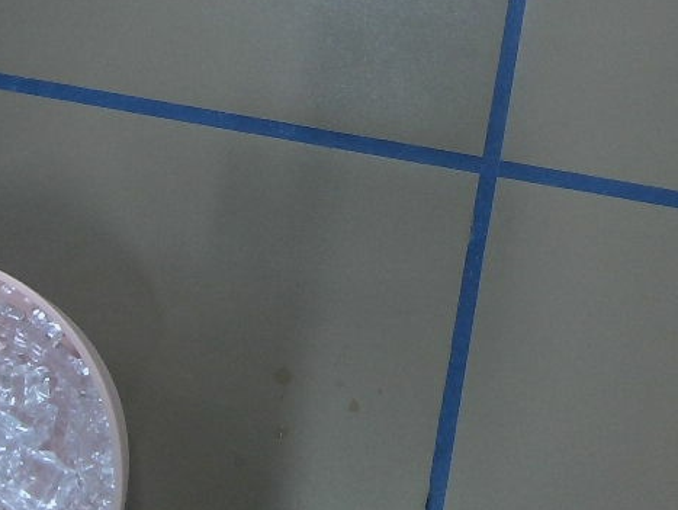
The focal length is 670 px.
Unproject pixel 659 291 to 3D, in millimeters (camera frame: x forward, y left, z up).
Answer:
(396, -183, -20)

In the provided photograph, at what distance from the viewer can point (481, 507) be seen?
38.1 cm

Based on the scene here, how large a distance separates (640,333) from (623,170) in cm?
9.4

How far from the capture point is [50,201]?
390mm

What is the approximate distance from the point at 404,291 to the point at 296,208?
7.9cm

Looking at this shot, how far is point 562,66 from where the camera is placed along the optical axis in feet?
1.34

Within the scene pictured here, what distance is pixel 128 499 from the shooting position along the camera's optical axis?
1.229 ft

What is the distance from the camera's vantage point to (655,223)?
40.0cm

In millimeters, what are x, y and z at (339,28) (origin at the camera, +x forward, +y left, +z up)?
(405, 0, 138)

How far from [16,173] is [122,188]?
0.214 ft

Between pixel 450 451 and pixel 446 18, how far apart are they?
0.835 feet

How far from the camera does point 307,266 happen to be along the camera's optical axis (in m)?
0.39

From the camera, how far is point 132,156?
0.39 meters

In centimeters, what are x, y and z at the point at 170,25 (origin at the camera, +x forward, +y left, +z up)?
(40.3, 10.3, 14.1)

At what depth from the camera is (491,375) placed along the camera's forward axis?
388 mm

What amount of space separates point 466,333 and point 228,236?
148 millimetres

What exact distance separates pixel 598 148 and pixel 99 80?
30.1 centimetres

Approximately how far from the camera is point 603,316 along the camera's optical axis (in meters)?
0.39
